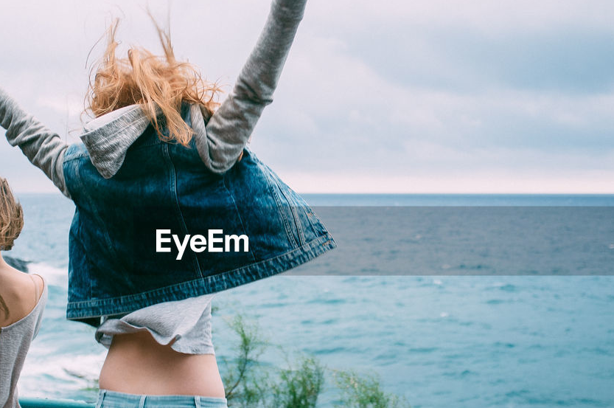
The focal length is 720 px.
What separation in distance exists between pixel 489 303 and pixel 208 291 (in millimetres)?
45434

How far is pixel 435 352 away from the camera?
100 ft

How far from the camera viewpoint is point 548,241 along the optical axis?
264 ft

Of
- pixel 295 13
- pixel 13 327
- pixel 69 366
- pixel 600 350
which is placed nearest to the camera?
pixel 295 13

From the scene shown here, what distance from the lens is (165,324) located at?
49.9 inches

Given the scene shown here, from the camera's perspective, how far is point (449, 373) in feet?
88.3

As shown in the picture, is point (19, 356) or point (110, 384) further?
point (19, 356)

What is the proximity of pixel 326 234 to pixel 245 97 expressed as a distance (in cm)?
33

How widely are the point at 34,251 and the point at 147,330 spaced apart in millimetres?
59806

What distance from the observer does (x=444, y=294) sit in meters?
47.8

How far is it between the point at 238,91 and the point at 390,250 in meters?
68.2

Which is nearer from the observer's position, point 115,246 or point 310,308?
point 115,246

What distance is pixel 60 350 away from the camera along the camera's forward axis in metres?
21.3

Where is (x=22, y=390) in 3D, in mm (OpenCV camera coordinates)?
(-6763, 4428, 16539)

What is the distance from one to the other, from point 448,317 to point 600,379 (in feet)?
38.8

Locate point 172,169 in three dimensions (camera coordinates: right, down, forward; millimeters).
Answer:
(-243, -62, 1288)

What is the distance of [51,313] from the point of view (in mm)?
30406

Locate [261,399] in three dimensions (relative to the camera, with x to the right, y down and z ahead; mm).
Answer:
(-643, 2748, 9932)

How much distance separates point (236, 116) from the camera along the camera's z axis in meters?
1.22

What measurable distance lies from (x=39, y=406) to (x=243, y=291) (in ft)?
147

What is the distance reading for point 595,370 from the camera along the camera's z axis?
96.3ft

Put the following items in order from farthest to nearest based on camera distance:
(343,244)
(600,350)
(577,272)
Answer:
(343,244) → (577,272) → (600,350)

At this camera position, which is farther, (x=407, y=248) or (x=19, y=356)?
(x=407, y=248)
